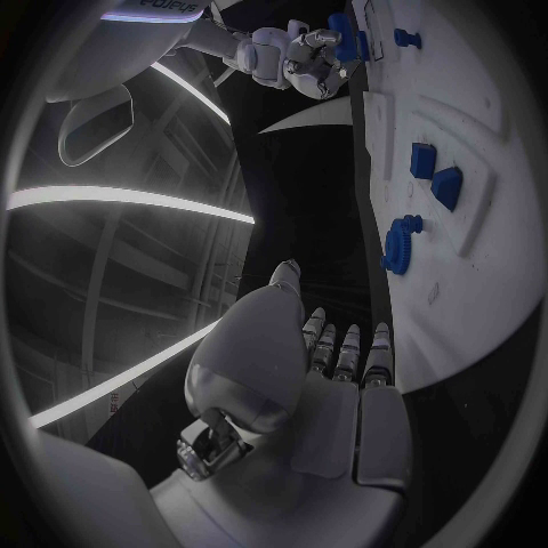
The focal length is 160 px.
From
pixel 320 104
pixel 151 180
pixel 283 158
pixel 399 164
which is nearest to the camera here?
pixel 399 164

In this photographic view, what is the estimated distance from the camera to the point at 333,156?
1017 millimetres

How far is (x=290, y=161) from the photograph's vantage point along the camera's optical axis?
119.1cm

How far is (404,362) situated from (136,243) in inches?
103.03

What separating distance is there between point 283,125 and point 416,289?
127.2 centimetres

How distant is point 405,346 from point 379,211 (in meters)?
0.20

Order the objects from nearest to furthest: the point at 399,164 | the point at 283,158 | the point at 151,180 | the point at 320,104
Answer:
the point at 399,164 < the point at 320,104 < the point at 283,158 < the point at 151,180

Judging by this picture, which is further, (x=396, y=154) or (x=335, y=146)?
(x=335, y=146)

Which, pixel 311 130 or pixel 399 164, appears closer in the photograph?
pixel 399 164

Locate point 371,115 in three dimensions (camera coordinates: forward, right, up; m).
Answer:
(0.176, 0.156, 0.209)

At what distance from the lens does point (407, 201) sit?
12.9cm

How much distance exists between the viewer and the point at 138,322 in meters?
1.78

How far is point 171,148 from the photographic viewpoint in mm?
1946

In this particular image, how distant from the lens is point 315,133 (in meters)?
0.94

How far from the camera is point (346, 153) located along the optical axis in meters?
0.95

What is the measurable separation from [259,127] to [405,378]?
4.734 feet

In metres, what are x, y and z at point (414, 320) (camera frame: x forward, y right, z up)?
(0.113, 0.135, -0.035)

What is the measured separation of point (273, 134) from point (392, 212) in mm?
1233

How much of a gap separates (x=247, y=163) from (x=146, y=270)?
1658mm

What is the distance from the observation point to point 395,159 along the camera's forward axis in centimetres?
14.3

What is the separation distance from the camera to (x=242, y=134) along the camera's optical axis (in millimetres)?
1156

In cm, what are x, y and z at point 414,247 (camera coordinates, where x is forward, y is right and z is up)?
(11.8, 13.9, 2.2)
